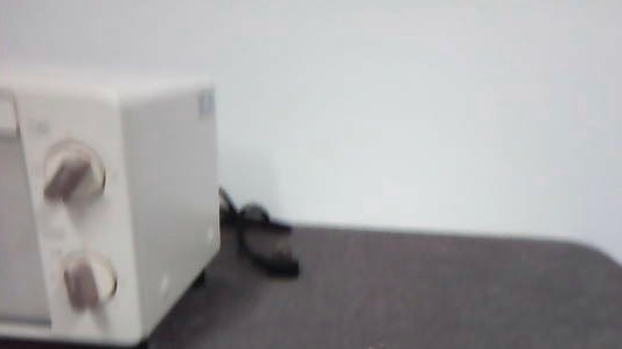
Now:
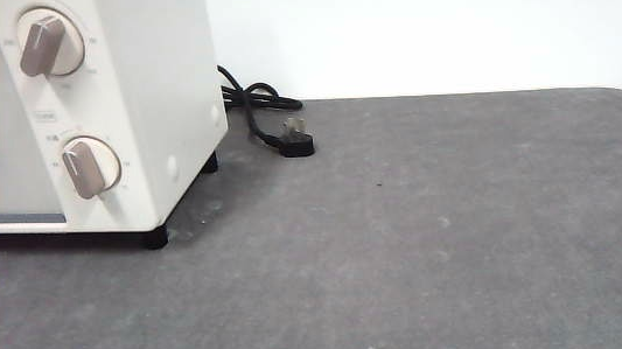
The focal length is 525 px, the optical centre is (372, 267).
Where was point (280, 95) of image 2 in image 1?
[272, 218]
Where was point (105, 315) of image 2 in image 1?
out of view
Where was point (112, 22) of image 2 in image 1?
[135, 160]
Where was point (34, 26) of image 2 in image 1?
[62, 160]
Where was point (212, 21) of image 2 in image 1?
[219, 149]
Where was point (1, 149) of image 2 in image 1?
[4, 257]
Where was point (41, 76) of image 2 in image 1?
[59, 201]
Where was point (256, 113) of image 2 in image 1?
[247, 234]
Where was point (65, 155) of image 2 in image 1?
[66, 269]
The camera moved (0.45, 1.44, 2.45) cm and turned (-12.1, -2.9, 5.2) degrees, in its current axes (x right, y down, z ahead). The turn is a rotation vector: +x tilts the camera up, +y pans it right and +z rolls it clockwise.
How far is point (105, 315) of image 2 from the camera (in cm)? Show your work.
Same point in image 1: out of view, so can't triangulate
Estimated depth ~ 33.8 cm
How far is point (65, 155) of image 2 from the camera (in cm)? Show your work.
Same point in image 1: (66, 269)
Lens distortion: small
Without the rotation = (66, 269) rotated by (12.1, 2.9, -5.2) degrees = (93, 185)
Disparity in y = 185 - 155 = 30 px
Pixels from centre = 185 - 267 = -82 px
Depth = (focal length * move down - pixels from centre * move ahead) / disparity = (525 * 1.44 - (-82) * 2.45) / 30 = (756 - (-200.9)) / 30 = 956.9 / 30 = 31.9 cm
